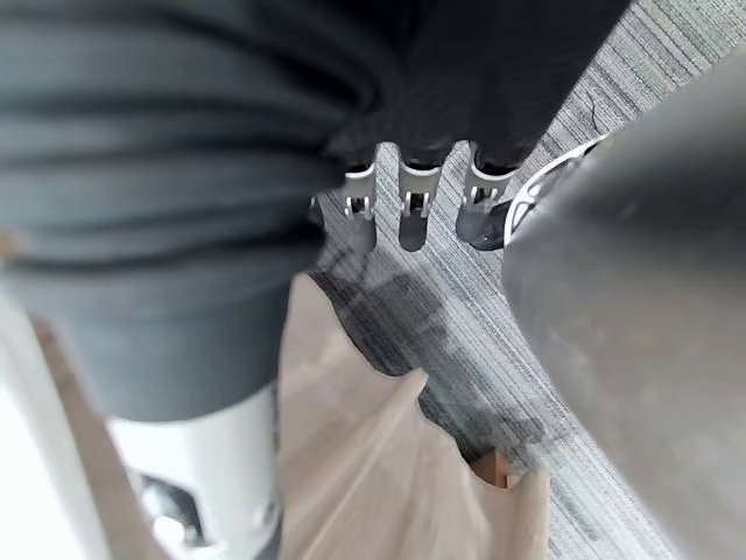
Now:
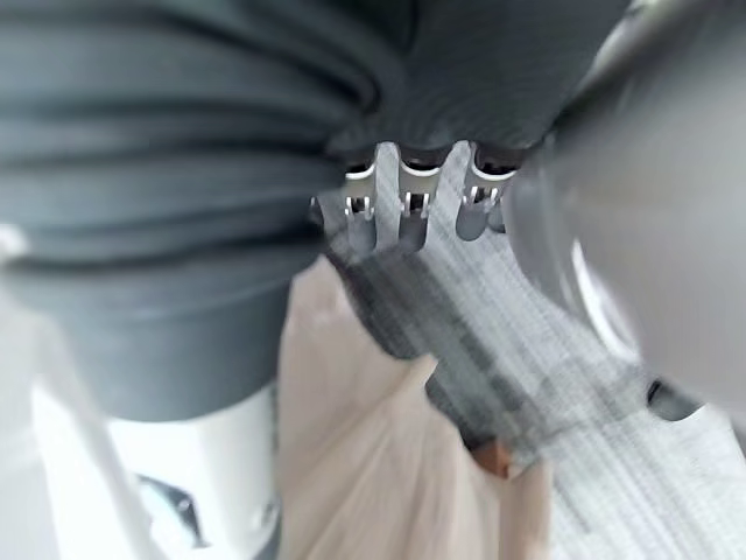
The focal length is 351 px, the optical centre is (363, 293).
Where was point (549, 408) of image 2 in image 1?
[545, 416]
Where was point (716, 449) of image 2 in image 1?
hidden
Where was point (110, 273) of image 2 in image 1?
on the gripper
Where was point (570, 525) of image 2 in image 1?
[576, 533]
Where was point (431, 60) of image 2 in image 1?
on the gripper
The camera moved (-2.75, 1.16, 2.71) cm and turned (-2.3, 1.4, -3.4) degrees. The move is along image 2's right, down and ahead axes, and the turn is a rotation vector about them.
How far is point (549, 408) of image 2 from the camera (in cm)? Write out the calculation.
Match in image 1: (545, 416)
Lens distortion: small
Without the rotation = (545, 416) rotated by (2.3, -1.4, 3.4) degrees = (525, 409)
Disparity in x = 525 - 549 = -24 px
Pixels from centre = 525 - 363 = 162 px
Depth = (focal length * move right - pixels from centre * move ahead) / disparity = (351 * (-2.75) - 162 * 2.71) / (-24) = (-965.25 - 439.02) / (-24) = -1404.27 / (-24) = 58.5 cm
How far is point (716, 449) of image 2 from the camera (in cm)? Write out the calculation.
Match in image 1: hidden, so can't triangulate
Depth ≈ 53.4 cm
